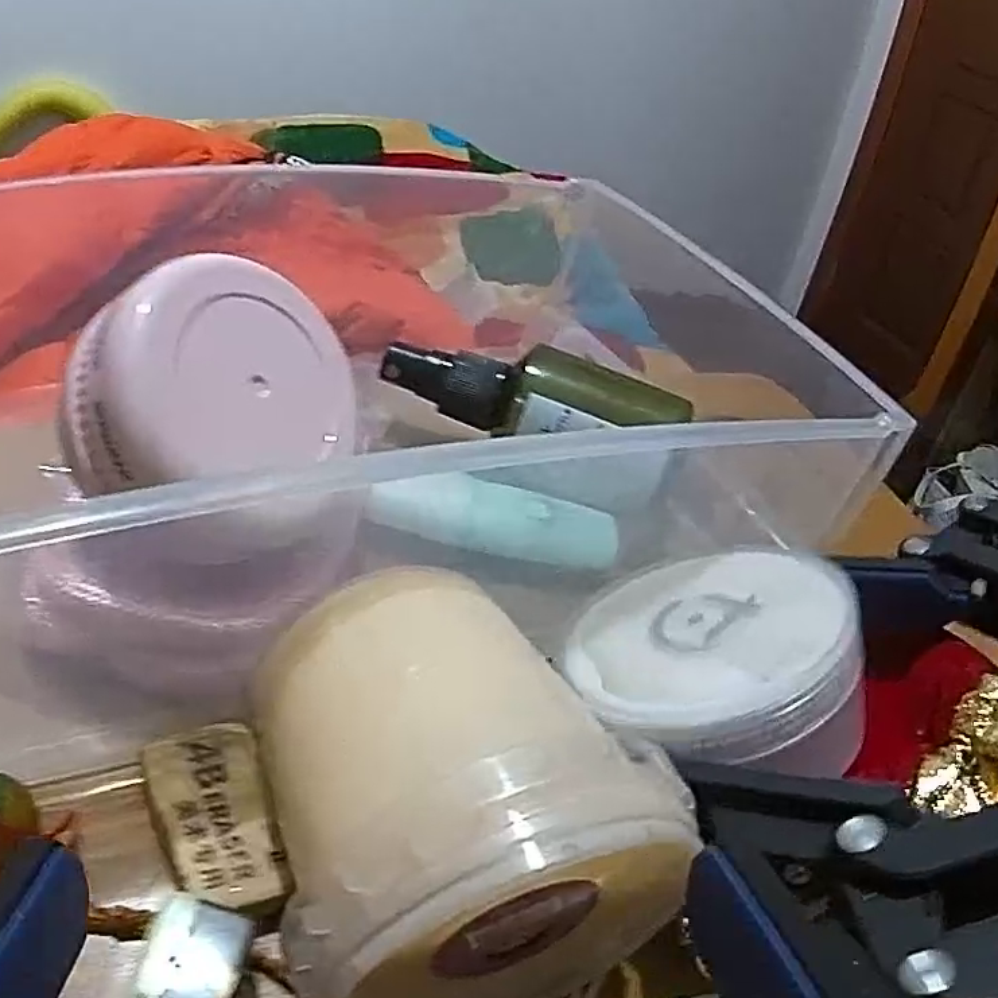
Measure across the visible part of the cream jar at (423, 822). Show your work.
Real size ~ 5.9 cm
Opposite edges: (283, 937), (578, 695)
Size in the image = sqrt((578 - 283)**2 + (937 - 695)**2) = 382 px
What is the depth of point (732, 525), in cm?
19.1
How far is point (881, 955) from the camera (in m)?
0.093
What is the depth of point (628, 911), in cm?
12.3
